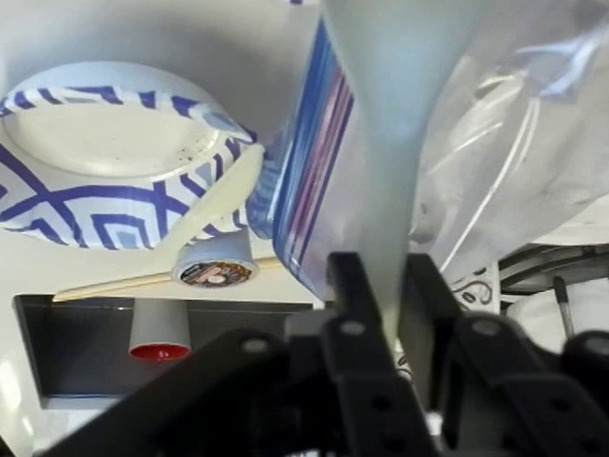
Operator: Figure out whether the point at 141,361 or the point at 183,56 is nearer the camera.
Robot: The point at 183,56.
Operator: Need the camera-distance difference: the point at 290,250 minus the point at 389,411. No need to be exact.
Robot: About 24cm.
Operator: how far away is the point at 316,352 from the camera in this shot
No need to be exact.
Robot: About 13cm.
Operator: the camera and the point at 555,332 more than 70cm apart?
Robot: No.
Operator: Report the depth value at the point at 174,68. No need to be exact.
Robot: About 28cm.
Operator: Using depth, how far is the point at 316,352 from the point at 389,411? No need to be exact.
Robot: About 3cm.
